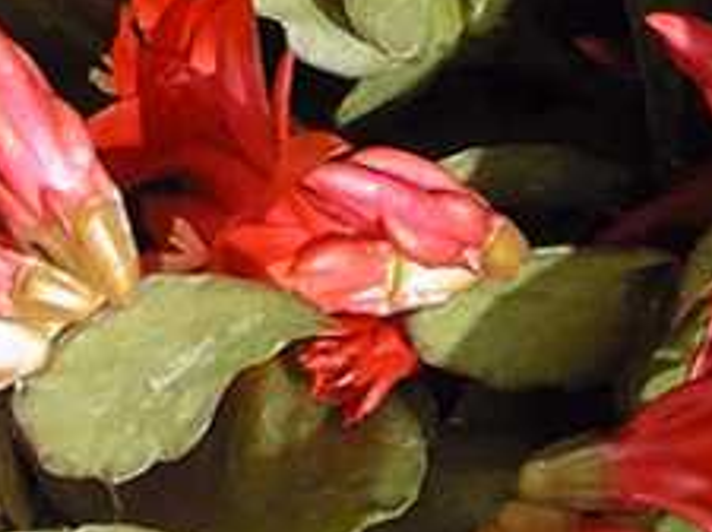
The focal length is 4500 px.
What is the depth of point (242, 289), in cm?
60.2
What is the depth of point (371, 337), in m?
0.623
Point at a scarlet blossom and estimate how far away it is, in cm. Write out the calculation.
Pixel: (286, 188)
Opposite edges: (118, 39), (425, 305)
Size in the image = √((425 − 118)² + (305 − 39)²) = 406 px
Real size ≈ 5.6 cm
Depth = focal length × real size / size in the image = 4500 × 5.6 / 406 = 62.1 cm
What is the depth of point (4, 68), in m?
0.622
